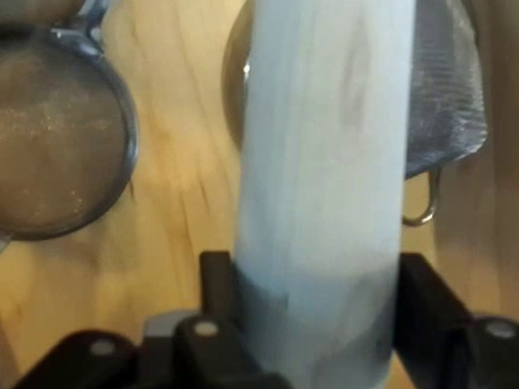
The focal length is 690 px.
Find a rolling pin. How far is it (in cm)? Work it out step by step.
Position in the image: (329, 115)
Opposite edges: (241, 154), (405, 166)
Size in pixels = √((405 − 241)² + (166 − 154)²) = 164 px
Physical size ≈ 3.6 cm
Distance from the camera = focal length × physical size / size in pixels = 690 × 3.6 / 164 = 15.1 cm
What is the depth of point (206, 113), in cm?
25.7
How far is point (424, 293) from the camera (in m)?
0.145
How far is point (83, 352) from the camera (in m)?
0.116
